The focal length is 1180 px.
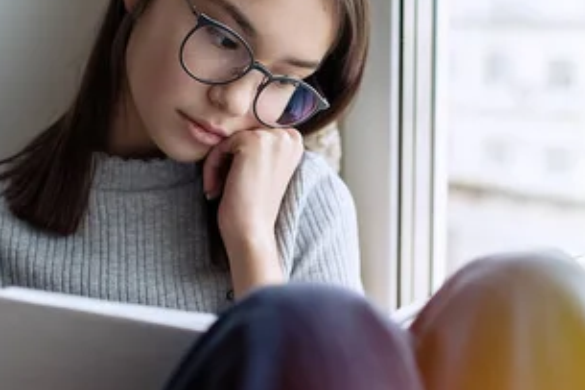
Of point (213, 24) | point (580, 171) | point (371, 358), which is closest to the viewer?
point (371, 358)

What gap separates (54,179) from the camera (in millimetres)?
1031

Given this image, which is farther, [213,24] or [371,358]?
[213,24]

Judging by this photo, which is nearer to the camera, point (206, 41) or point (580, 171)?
point (206, 41)

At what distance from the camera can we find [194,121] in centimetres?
98

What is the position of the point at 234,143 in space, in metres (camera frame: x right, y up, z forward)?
(-0.05, 0.04, 1.01)

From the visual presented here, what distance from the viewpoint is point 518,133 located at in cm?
115

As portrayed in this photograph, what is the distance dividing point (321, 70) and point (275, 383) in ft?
1.47

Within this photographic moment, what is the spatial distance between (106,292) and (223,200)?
12 centimetres

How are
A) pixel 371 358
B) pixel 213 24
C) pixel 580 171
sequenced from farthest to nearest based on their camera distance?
1. pixel 580 171
2. pixel 213 24
3. pixel 371 358

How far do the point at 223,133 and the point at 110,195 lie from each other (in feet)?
0.41

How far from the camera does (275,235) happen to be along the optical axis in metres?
1.04

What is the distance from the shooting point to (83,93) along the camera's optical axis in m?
1.05

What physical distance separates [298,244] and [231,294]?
0.24 feet

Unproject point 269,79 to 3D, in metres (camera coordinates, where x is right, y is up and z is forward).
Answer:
(-0.02, 0.09, 0.96)

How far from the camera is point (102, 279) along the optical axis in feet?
3.33

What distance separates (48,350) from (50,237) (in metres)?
0.28

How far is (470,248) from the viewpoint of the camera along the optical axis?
1.21m

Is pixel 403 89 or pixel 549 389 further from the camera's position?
pixel 403 89

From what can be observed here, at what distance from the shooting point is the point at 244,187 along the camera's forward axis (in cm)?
100

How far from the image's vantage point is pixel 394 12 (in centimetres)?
117

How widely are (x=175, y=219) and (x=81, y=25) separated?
0.93ft

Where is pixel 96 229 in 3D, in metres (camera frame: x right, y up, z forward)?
(-0.17, -0.03, 1.03)
